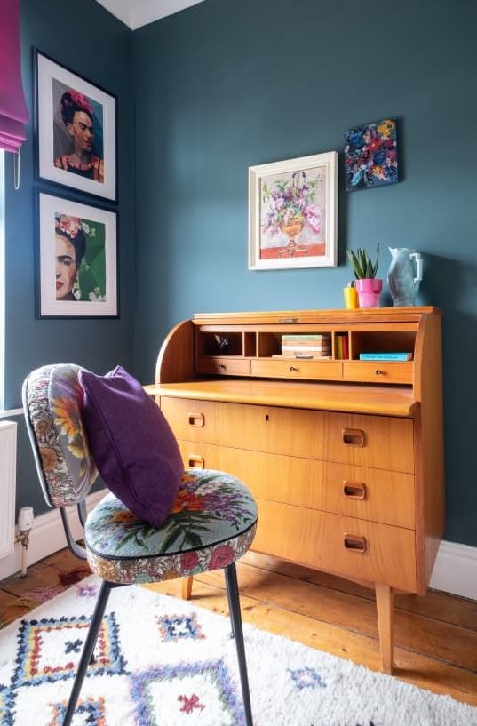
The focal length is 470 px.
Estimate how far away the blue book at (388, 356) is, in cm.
169.1
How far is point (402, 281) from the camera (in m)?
1.76
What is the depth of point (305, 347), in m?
1.88
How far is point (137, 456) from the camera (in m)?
1.10
